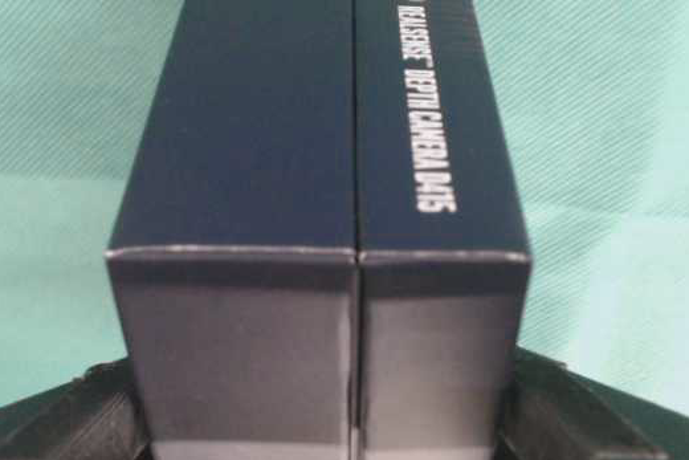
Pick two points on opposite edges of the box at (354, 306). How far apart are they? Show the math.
True size ≈ 4.8 cm
Endpoints: (117, 306), (522, 306)
Size in the image = 522 − 117 = 405 px
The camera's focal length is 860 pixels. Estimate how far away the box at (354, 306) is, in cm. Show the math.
Distance = focal length × true size / size in the image = 860 × 4.8 / 405 = 10.2 cm
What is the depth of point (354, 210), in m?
0.10
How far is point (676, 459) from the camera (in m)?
0.09
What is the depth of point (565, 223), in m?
0.23
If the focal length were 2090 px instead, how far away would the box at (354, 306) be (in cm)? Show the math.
Distance = focal length × true size / size in the image = 2090 × 4.8 / 405 = 24.8 cm
